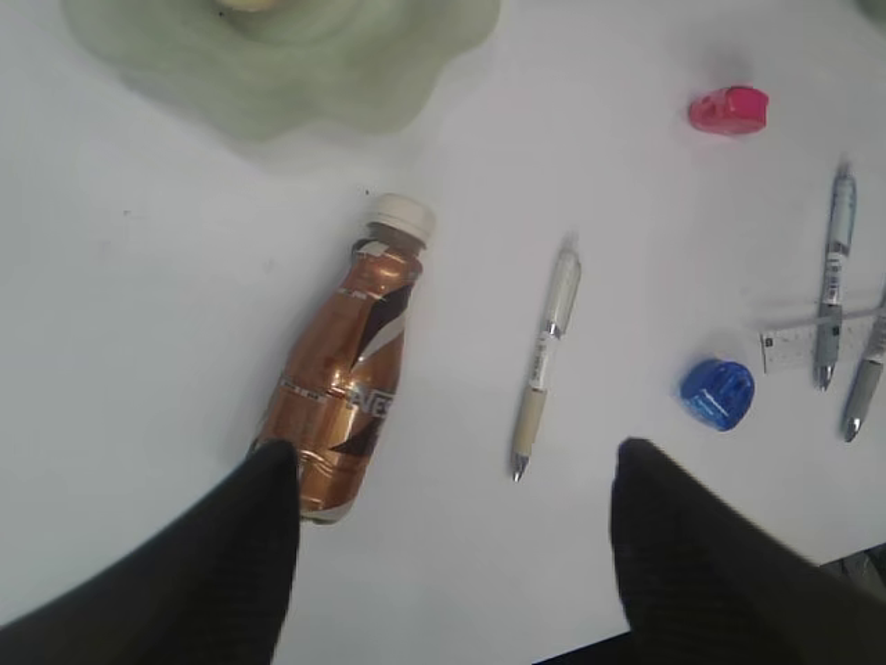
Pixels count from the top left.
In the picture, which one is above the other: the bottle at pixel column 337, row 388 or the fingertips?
The bottle at pixel column 337, row 388.
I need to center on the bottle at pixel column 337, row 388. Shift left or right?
Left.
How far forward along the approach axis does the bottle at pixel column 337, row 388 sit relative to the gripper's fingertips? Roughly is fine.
0.18 m.
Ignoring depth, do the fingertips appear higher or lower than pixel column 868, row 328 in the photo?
Lower.
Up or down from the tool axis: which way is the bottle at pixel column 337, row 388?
Down.
